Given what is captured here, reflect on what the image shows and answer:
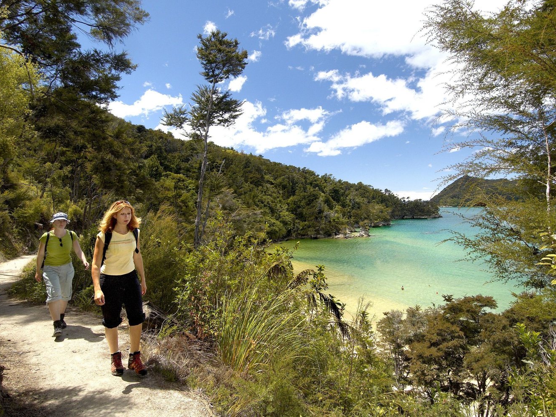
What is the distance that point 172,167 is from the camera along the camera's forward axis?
1411 inches

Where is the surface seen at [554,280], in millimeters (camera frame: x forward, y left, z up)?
(1653, -1767, -460)

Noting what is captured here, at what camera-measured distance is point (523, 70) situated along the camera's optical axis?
12.3ft

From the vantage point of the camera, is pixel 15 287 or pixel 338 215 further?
pixel 338 215

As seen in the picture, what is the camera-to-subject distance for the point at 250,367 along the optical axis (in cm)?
238

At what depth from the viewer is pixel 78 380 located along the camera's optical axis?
7.10 ft

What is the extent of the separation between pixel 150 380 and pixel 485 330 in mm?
10177

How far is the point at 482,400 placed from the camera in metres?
6.74

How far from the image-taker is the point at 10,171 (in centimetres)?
1140

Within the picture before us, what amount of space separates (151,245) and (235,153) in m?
77.0

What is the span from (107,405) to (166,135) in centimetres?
6032

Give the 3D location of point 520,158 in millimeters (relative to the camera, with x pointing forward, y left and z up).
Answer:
(5209, -4892, 1008)

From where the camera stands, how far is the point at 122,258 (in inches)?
93.8

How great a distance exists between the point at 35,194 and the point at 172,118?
873 centimetres

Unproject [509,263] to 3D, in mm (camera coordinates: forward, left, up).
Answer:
(5420, -4861, -1156)

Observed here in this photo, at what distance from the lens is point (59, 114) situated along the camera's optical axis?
6.52m

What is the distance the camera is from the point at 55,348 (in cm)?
277

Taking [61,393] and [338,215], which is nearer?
[61,393]

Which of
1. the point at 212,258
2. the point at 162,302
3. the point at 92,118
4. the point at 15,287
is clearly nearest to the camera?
the point at 212,258

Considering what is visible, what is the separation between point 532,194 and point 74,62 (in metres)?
11.6

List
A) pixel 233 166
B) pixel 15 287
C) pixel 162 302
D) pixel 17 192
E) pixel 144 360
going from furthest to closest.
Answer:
pixel 233 166 → pixel 17 192 → pixel 15 287 → pixel 162 302 → pixel 144 360

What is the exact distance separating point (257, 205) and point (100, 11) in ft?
146

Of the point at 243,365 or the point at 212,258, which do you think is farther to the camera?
the point at 212,258
